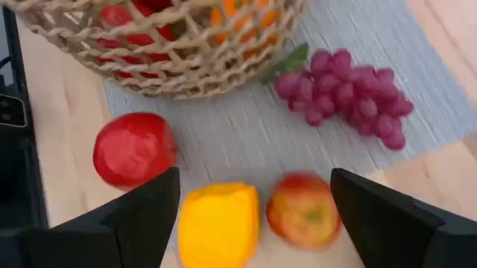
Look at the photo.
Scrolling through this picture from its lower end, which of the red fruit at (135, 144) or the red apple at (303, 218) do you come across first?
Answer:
The red apple
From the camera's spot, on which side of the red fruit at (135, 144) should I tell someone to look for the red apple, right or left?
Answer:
Right
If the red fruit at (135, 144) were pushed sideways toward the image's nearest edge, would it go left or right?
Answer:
Left
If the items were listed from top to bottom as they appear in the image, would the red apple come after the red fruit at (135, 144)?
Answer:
Yes
